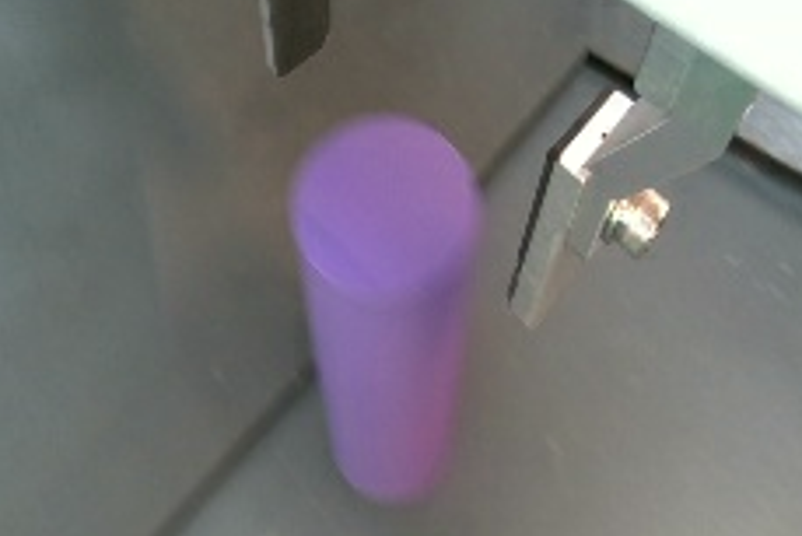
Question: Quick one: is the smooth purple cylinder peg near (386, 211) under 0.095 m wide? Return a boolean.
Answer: true

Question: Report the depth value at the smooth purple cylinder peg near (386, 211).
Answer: approximately 14.6 cm

